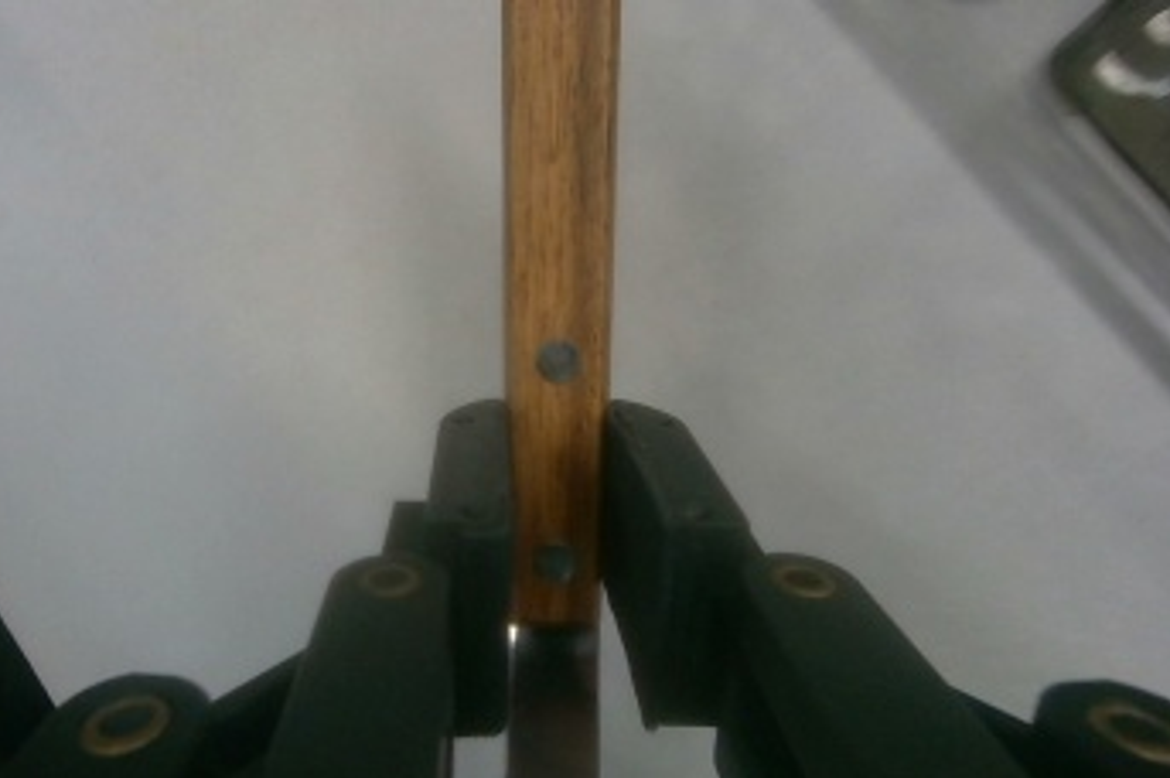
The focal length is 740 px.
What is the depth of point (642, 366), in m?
0.153
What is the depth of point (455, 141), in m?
0.162
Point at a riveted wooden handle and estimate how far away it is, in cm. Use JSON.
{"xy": [554, 400], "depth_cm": 8.3}
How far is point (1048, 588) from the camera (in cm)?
14.4
